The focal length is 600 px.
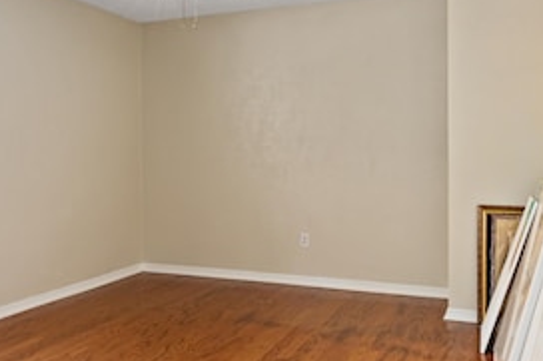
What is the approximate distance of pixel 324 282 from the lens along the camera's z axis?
5398 millimetres

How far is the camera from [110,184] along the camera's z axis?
18.3 feet

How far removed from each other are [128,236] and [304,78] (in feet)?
7.57

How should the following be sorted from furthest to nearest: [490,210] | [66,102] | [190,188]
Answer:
[190,188], [66,102], [490,210]

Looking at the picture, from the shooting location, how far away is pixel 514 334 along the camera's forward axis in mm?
2961

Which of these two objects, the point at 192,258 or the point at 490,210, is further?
the point at 192,258

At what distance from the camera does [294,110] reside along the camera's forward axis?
5.44 m

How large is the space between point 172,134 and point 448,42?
2.80 m

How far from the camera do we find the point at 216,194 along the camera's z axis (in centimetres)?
578

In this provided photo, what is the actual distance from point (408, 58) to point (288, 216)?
175cm

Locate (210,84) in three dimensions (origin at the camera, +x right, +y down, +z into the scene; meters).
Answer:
(-0.60, -0.94, 5.73)

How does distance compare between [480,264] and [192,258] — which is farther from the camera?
[192,258]

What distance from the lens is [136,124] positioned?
595cm

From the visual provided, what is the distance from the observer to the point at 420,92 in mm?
4994

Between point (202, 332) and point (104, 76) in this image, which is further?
point (104, 76)

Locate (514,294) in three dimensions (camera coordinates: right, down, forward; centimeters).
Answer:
(133, 62, 337)

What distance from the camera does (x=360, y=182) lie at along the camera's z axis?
5.25 m

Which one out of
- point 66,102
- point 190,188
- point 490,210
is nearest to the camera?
point 490,210

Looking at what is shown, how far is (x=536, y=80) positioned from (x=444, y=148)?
106 centimetres

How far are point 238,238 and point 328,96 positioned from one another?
1.60 meters

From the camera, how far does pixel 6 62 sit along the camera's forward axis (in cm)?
431

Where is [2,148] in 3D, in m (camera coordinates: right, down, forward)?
(-1.99, -0.24, 4.32)

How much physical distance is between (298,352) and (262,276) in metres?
1.97
